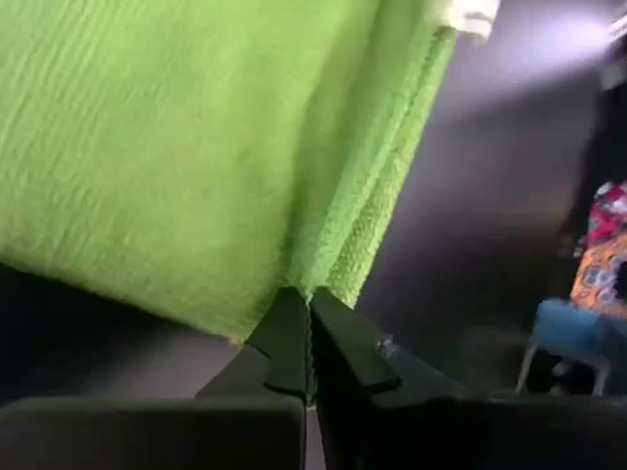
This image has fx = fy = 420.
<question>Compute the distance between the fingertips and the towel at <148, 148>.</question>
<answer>55 millimetres</answer>
